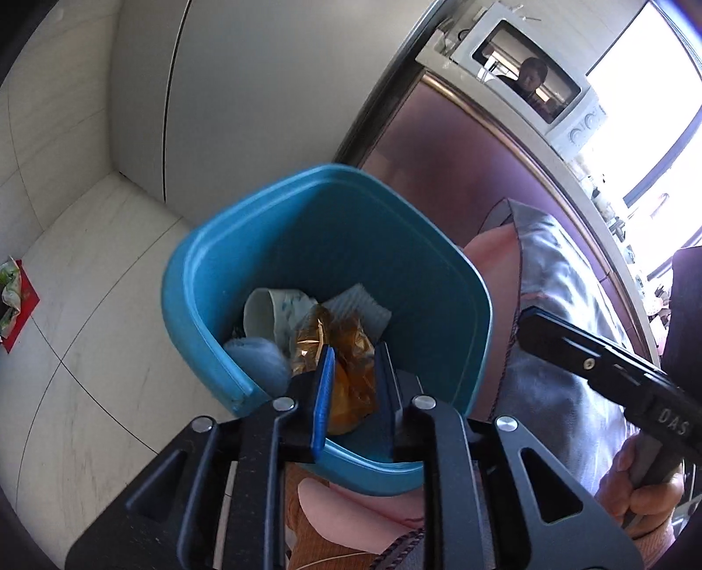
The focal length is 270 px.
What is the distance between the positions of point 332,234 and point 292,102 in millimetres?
372

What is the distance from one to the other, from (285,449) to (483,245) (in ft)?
1.41

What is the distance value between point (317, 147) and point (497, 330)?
0.47 metres

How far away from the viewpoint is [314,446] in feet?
0.22

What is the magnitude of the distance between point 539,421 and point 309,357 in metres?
0.18

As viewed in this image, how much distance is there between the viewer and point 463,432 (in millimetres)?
66

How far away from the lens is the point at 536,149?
41.3 cm

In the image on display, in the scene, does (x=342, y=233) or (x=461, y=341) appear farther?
(x=342, y=233)

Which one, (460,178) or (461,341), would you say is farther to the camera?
(460,178)

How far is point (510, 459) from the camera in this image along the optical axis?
0.05 m

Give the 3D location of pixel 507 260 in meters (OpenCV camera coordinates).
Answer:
(0.187, -0.028, 0.291)

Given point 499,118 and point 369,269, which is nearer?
point 369,269

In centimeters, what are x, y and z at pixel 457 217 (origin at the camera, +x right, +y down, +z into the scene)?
(24.8, -15.8, 59.9)

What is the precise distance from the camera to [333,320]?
0.26 m

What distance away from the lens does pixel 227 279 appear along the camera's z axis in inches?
7.41

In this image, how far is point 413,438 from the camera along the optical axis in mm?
71

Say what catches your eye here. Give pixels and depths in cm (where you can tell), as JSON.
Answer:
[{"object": "grey fridge", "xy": [263, 88], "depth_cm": 41.7}, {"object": "teal plastic bin", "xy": [206, 325]}]

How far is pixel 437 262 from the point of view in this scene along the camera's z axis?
0.748ft
